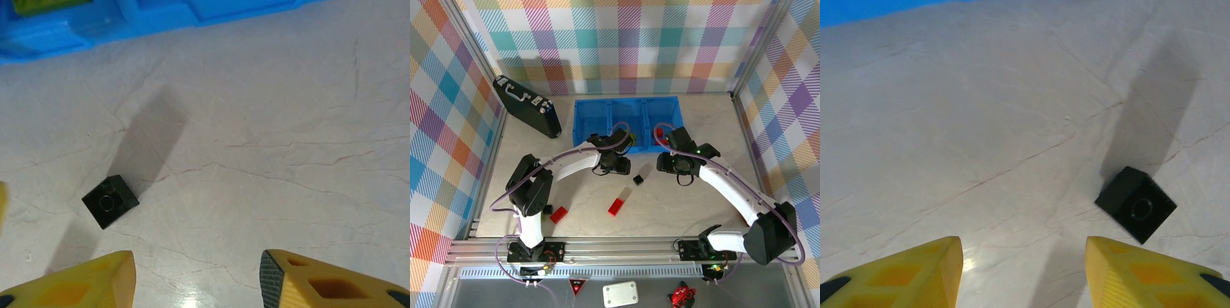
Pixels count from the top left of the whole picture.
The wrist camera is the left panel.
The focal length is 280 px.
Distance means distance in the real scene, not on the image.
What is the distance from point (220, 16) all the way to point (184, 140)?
9.5cm

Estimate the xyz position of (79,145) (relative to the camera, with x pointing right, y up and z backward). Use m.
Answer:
(-0.113, 0.008, -0.245)

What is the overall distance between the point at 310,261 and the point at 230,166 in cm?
14.5

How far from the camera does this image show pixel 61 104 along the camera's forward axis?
0.811ft

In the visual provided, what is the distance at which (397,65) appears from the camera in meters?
0.201

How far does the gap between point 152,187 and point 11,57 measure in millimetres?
155

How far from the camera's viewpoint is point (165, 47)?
0.229m

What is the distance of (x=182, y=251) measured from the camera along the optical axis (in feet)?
0.760

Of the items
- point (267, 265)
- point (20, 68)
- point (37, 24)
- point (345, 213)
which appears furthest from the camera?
point (20, 68)

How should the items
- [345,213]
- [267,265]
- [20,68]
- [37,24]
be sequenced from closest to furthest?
[267,265], [37,24], [345,213], [20,68]

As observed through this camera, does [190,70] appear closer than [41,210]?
Yes

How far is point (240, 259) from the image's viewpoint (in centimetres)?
22.4

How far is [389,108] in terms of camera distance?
0.664 ft

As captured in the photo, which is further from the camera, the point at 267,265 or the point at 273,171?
the point at 273,171

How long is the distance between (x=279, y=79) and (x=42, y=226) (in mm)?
249

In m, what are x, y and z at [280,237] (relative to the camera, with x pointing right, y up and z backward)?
(0.059, -0.066, -0.218)

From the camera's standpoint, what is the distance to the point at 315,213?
213 mm

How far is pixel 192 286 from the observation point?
9.11 inches

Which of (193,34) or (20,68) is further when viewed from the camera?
(20,68)

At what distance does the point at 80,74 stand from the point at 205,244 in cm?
18.4

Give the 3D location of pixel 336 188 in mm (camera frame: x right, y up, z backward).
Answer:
(99, -26, -210)

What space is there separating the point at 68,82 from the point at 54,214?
0.403 ft

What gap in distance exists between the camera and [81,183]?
0.246 metres
